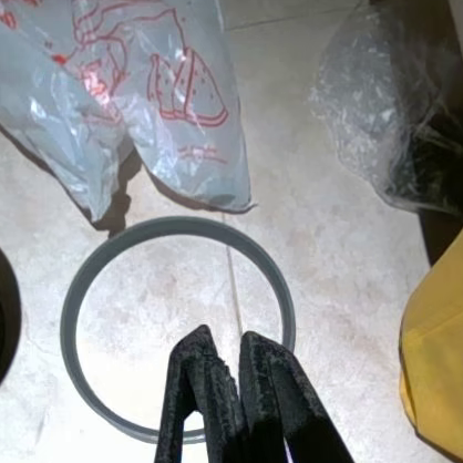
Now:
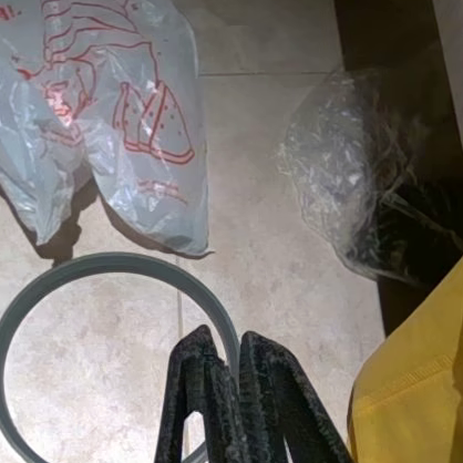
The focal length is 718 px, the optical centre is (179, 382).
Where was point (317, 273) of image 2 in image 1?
[358, 212]
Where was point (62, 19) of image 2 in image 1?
[88, 0]
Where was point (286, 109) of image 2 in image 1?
[314, 51]
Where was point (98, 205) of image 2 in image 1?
[143, 174]
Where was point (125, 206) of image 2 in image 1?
[168, 173]
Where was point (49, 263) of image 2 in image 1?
[105, 234]
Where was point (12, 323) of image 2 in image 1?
[78, 296]
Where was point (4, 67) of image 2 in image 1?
[41, 57]
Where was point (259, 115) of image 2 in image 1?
[288, 62]
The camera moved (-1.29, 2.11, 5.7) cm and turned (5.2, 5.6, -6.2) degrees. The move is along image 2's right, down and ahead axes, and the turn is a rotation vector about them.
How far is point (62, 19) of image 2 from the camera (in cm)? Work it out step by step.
Match in image 1: (88, 0)
Lens distortion: small
Without the rotation = (88, 0) rotated by (-5.2, -5.6, 6.2) degrees = (59, 64)
Parallax in y = 64 − 19 = 45 px
Pixels from centre = 64 − 382 = -318 px
Depth = (focal length × move down − pixels from centre × move ahead) / parallax = (718 × 2.11 − (-318) × 5.7) / 45 = (1514.98 − (-1812.6)) / 45 = 3327.58 / 45 = 73.9 cm
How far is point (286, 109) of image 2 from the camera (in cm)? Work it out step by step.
Match in image 1: (314, 51)
Lens distortion: small
Without the rotation = (314, 51) rotated by (-5.2, -5.6, 6.2) degrees = (269, 143)
Parallax in y = 143 − 109 = 34 px
Pixels from centre = 143 − 382 = -239 px
Depth = (focal length × move down − pixels from centre × move ahead) / parallax = (718 × 2.11 − (-239) × 5.7) / 34 = (1514.98 − (-1362.3)) / 34 = 2877.28 / 34 = 84.6 cm
